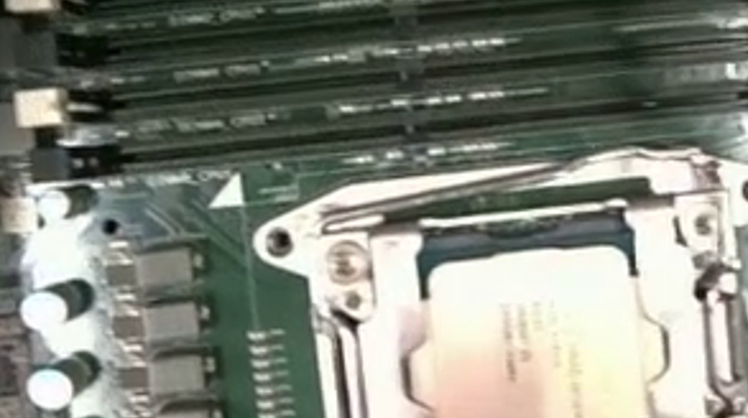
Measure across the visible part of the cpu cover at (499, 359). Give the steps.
Real span ~ 8.4 cm
Edge pixels: (320, 383), (745, 328)
Span in the image = sqrt((745 - 320)**2 + (383 - 328)**2) = 429 px
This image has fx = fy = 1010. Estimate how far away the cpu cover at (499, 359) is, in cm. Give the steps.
Depth = focal length * real span / span in the image = 1010 * 8.4 / 429 = 19.8 cm
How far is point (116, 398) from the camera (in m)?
0.198
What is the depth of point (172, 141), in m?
0.193
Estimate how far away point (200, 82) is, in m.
0.193
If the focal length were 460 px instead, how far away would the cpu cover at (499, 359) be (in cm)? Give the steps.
Depth = focal length * real span / span in the image = 460 * 8.4 / 429 = 9.0 cm
